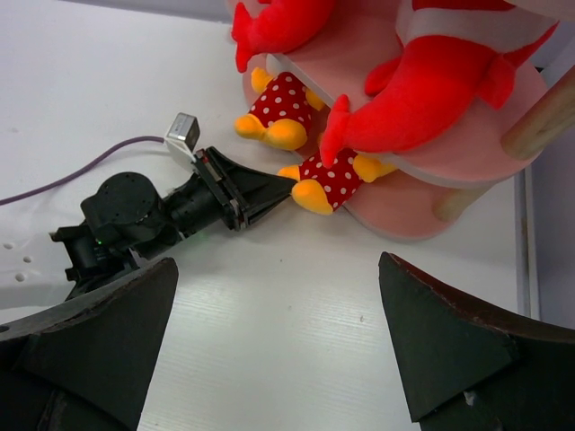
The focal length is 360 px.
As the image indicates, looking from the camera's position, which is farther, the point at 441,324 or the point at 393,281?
the point at 393,281

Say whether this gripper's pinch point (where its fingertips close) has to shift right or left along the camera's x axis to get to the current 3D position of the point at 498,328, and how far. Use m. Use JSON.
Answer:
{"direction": "right", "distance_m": 0.047}

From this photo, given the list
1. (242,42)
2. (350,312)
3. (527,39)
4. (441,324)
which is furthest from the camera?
(350,312)

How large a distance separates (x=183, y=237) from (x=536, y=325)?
391 millimetres

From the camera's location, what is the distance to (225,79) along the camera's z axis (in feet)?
1.892

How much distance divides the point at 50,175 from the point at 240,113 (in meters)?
0.296

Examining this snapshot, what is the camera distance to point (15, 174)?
1.708ft

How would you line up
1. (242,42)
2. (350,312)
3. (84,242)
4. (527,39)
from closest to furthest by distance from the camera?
(527,39) → (242,42) → (84,242) → (350,312)

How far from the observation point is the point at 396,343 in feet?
0.412

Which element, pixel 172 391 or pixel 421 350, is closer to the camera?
pixel 421 350

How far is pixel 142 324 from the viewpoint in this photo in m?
0.115

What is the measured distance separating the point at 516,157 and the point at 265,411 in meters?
0.370

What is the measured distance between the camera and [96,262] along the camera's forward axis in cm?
36.9

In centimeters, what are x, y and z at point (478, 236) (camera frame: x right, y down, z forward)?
(25.7, 2.5, 48.0)

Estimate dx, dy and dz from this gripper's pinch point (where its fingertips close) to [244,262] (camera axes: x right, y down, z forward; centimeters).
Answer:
(-5.4, 4.0, 32.2)

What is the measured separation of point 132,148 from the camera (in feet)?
1.751

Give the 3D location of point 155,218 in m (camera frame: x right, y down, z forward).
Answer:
(-0.138, 0.001, 0.366)

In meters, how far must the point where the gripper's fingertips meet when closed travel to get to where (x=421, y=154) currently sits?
0.207

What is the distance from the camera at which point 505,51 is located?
0.812 ft

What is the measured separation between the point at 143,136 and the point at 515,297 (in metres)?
0.566

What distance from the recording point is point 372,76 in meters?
0.316

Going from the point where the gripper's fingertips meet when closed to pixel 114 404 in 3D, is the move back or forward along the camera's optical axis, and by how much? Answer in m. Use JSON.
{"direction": "back", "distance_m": 0.052}

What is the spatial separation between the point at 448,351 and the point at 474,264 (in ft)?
1.429

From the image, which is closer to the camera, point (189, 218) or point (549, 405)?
point (549, 405)

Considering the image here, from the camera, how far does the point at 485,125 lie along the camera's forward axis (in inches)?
12.24

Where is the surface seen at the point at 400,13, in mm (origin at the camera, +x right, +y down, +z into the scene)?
(95, -175, 302)

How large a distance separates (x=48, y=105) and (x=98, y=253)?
1.134 feet
